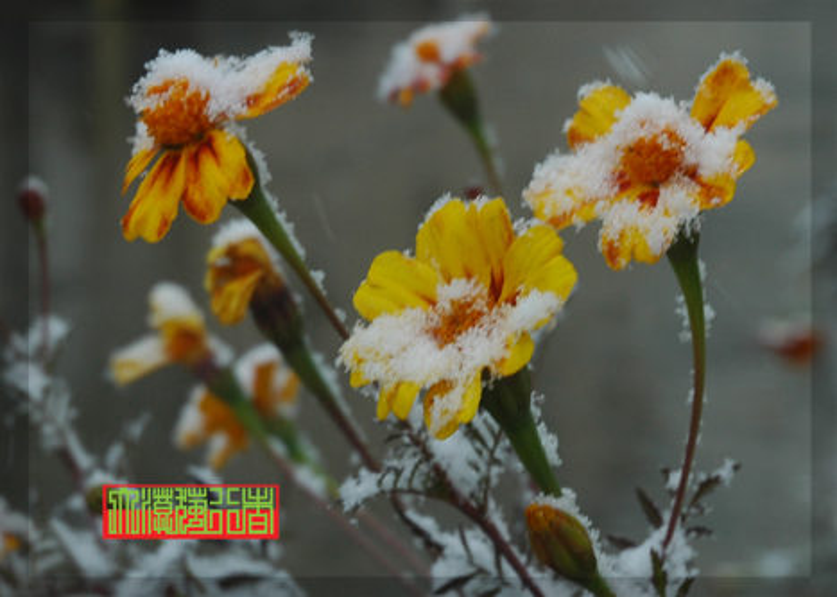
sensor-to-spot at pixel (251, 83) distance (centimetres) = 23.0
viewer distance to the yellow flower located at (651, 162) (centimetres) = 22.0
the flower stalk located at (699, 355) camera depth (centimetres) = 23.2
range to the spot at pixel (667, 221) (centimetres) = 20.9
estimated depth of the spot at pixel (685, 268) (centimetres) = 22.6
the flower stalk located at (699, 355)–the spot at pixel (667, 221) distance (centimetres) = 3.6
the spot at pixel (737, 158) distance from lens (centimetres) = 21.0
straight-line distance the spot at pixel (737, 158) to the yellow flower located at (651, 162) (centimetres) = 1.6
